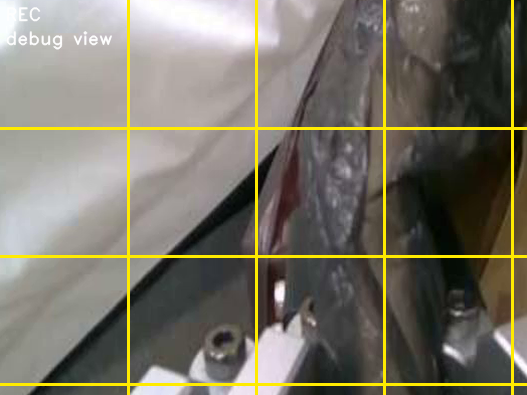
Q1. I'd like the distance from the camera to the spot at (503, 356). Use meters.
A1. 0.084

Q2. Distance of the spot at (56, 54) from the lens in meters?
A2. 0.278

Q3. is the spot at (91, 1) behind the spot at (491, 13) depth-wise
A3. yep

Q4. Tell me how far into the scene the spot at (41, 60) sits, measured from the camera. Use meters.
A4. 0.276

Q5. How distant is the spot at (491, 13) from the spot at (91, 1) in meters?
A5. 0.224

